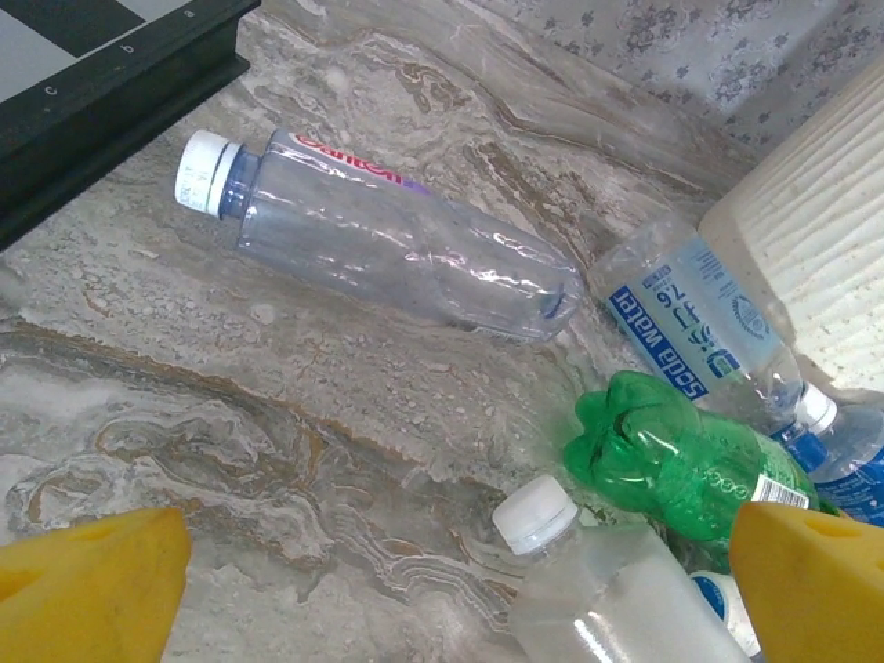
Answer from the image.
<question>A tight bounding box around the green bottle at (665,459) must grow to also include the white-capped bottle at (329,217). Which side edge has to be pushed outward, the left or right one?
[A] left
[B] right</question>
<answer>A</answer>
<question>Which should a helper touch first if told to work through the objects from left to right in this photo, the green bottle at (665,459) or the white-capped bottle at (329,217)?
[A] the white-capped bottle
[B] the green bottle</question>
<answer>A</answer>
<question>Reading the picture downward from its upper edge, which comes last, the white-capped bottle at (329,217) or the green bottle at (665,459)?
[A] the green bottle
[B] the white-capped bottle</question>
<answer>A</answer>
